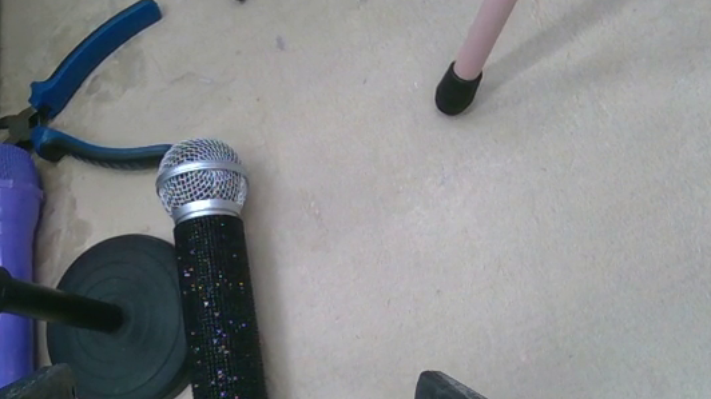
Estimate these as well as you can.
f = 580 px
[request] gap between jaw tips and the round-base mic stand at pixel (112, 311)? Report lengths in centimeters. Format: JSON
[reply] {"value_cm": 20.1}
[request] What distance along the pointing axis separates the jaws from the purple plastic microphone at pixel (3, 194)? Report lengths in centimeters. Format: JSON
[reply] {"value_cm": 20.0}
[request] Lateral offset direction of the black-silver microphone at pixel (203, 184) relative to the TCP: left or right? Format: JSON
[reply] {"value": "left"}
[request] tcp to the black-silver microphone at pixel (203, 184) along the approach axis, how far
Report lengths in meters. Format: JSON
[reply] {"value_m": 0.162}
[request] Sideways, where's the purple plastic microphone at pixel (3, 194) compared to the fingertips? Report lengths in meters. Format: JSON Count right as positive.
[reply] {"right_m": -0.161}
